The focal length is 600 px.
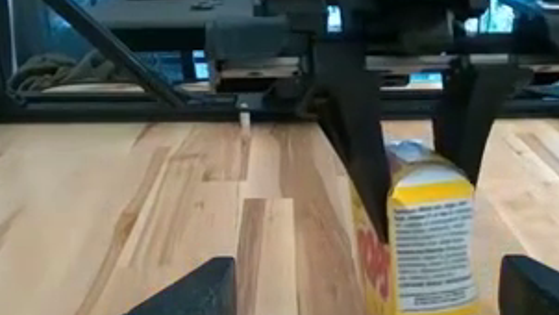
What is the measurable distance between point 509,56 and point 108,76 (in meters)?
0.712

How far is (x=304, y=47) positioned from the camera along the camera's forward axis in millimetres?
254

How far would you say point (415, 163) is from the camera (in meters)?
0.256

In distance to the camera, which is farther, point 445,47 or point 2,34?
point 2,34

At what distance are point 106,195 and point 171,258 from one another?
5.47 inches

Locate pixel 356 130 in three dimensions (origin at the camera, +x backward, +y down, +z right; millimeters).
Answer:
(-255, -11, 33)

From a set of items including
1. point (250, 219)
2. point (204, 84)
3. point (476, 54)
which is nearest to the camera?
point (476, 54)

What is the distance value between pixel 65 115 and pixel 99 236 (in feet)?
1.042

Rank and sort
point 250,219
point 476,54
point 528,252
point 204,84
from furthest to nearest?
point 204,84
point 250,219
point 528,252
point 476,54

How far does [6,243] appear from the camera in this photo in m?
0.483

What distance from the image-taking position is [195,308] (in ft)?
0.273

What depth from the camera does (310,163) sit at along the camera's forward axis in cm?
62.8

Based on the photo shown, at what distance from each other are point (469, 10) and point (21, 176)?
0.497 m

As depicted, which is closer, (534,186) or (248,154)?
(534,186)

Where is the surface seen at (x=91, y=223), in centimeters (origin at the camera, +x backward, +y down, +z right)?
(-51.3, 5.5, -15.7)

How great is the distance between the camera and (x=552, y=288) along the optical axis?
3.36 inches

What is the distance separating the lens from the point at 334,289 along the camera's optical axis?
16.28 inches

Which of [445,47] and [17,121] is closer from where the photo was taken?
[445,47]

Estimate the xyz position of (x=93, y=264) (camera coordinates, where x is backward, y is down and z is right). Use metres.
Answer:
(-0.453, 0.079, -0.137)

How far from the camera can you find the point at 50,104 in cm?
77.3

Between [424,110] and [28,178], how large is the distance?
46.9cm

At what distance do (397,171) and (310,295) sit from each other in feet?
0.587

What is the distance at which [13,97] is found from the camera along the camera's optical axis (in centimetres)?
76.5
